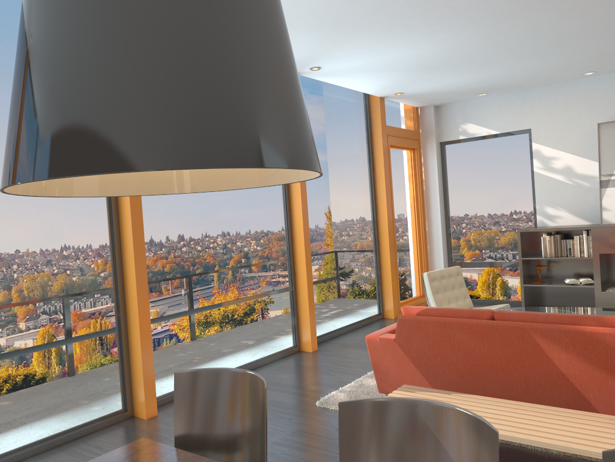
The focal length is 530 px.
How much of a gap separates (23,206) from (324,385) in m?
2.87

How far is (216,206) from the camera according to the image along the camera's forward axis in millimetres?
5230

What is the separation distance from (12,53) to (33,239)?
132cm

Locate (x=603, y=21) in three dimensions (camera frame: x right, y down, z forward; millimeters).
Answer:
(2749, -1902, 4950)

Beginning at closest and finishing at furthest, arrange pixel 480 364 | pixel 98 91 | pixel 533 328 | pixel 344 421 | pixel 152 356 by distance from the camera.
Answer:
pixel 98 91 → pixel 344 421 → pixel 533 328 → pixel 480 364 → pixel 152 356

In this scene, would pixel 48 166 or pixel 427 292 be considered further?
pixel 427 292

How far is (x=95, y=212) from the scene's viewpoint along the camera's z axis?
4.20 metres

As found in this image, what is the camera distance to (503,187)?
8.04m

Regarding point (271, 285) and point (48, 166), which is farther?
point (271, 285)

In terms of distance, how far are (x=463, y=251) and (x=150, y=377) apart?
223 inches

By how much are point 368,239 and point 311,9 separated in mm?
3900

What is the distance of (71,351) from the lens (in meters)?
4.00

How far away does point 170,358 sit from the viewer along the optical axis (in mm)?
4711

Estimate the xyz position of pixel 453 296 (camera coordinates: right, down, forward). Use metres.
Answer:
(1.65, 0.79, 5.99)

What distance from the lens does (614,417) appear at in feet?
9.22

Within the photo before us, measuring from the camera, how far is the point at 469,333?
339 cm

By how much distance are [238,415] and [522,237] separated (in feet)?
20.4

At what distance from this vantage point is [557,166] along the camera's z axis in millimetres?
7503

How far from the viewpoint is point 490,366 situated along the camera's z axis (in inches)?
132

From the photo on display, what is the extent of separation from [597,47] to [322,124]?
318 centimetres

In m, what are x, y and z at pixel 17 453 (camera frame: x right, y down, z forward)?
(-1.98, 1.55, 3.63)

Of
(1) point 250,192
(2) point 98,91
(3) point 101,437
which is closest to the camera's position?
(2) point 98,91

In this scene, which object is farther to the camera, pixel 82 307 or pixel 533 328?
pixel 82 307
